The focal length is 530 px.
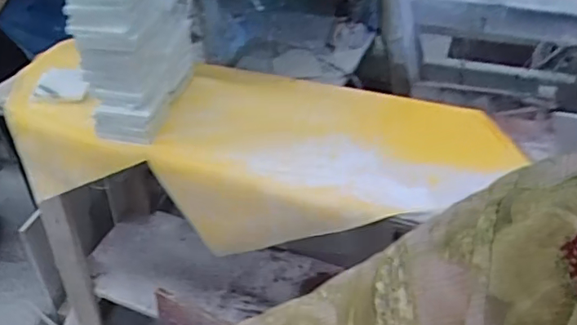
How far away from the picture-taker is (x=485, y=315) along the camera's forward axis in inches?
7.62

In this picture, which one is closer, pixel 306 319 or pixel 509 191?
pixel 509 191

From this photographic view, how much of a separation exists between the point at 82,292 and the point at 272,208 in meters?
0.699

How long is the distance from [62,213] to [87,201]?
24.6 cm

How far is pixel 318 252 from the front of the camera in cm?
132.5

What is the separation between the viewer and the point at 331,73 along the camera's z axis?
1.284m

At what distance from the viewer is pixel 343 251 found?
4.399ft

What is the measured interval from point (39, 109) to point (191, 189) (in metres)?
0.348

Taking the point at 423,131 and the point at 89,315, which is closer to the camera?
the point at 423,131

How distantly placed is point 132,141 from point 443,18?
3.012ft

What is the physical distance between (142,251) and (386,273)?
3.842 ft

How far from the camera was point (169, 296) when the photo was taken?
1095 mm

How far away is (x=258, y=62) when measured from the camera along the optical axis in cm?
125.2

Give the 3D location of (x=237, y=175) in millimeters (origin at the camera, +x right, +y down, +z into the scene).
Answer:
(-82, 21, 836)

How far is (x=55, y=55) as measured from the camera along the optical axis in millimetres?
1031

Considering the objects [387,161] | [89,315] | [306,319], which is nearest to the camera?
[306,319]

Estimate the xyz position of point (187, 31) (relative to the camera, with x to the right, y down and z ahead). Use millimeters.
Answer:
(-206, -262, 1062)

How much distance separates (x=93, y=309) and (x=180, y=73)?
688 millimetres

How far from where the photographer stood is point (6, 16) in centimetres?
127.2

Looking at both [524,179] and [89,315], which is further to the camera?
[89,315]

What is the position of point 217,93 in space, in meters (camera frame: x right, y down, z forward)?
(-0.133, -0.126, 0.973)

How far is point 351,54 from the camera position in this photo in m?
1.359

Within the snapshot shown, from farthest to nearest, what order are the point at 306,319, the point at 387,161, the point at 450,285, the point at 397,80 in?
the point at 397,80, the point at 387,161, the point at 306,319, the point at 450,285
